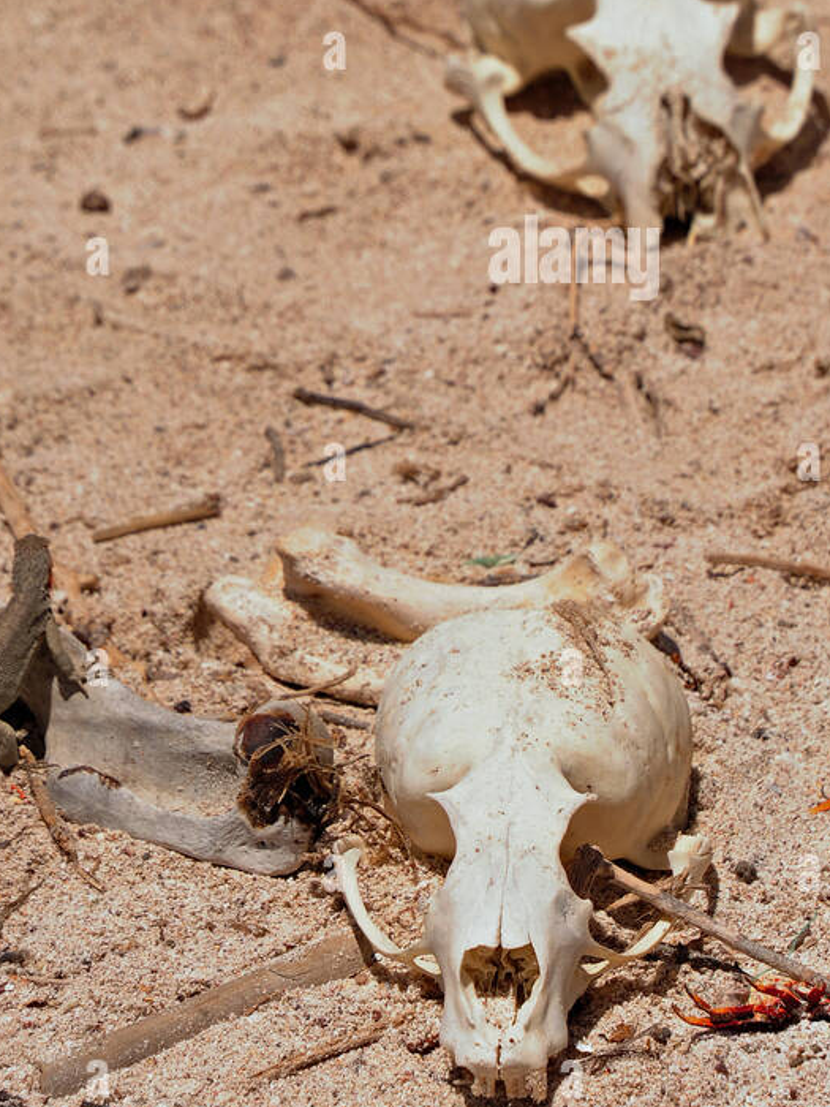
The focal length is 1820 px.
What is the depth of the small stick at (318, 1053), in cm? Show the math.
Edges: (249, 1080), (387, 1030)
Real size ~ 22.9 cm
Size in pixels = sqrt((387 - 249)**2 + (1080 - 1030)**2) = 147 px
Distance = focal length * real size / size in pixels = 1820 * 22.9 / 147 = 283.5 cm
